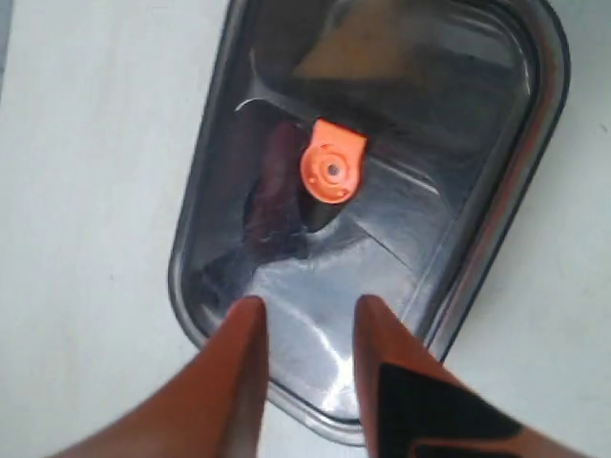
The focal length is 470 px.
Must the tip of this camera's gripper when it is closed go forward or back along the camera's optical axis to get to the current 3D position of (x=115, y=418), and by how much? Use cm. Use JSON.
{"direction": "back", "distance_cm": 5.2}

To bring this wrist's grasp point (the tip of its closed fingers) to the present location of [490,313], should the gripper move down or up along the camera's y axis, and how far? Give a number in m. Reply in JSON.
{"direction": "down", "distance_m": 0.025}

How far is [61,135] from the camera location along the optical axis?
45.9cm

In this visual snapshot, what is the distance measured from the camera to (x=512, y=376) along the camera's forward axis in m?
0.252

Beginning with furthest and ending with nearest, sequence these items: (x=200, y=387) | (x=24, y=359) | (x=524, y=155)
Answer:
1. (x=24, y=359)
2. (x=524, y=155)
3. (x=200, y=387)

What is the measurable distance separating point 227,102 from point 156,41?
0.146 metres

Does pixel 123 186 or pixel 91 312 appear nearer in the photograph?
pixel 123 186

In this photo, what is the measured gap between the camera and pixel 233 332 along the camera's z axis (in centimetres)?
10.5

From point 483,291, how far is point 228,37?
198 millimetres

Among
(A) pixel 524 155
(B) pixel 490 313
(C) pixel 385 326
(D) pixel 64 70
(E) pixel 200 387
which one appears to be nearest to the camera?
(E) pixel 200 387

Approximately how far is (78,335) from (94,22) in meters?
0.295

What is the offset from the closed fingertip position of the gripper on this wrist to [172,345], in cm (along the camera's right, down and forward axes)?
(-11.1, 8.3, 27.4)

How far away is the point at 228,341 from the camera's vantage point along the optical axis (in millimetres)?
101

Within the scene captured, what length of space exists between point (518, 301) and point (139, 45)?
33.7 centimetres

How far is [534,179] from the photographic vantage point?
23.8 cm

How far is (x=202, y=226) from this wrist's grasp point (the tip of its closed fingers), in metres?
0.171

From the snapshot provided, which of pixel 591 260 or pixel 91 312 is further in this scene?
pixel 91 312

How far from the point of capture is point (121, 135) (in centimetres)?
41.1

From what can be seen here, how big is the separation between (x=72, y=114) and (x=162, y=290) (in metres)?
0.193

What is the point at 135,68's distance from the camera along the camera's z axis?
15.48 inches

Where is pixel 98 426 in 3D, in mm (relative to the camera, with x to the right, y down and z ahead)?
(-28, 30, 65)

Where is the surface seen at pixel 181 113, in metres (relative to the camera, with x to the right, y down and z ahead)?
(-0.096, -0.074, 0.368)

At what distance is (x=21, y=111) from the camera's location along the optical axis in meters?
0.495

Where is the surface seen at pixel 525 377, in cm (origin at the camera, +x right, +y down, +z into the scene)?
(11.6, 8.9, 24.8)

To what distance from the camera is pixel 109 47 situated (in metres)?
0.408

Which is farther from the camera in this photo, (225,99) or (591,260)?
(225,99)

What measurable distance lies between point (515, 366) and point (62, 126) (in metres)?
0.433
